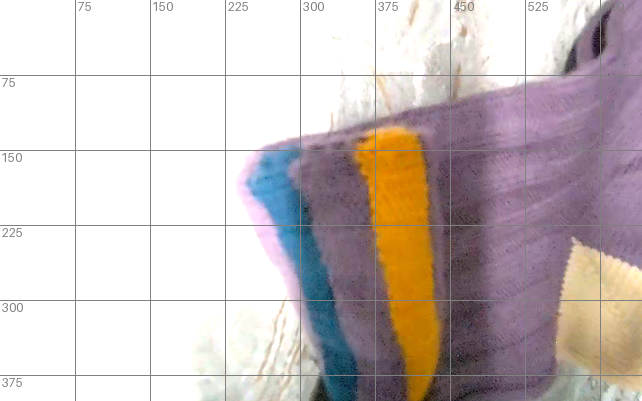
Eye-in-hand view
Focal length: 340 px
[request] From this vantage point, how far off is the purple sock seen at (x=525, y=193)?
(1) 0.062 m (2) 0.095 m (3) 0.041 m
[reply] (2) 0.095 m
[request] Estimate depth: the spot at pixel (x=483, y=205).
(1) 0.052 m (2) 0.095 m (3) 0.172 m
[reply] (2) 0.095 m
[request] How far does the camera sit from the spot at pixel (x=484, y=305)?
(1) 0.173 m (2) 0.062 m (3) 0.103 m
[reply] (3) 0.103 m
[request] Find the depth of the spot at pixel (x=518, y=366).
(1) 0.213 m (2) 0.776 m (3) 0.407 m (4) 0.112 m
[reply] (4) 0.112 m
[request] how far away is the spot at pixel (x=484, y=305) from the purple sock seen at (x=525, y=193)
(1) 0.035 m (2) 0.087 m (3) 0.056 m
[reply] (1) 0.035 m
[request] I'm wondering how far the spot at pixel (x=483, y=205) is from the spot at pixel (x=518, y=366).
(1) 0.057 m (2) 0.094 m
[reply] (1) 0.057 m
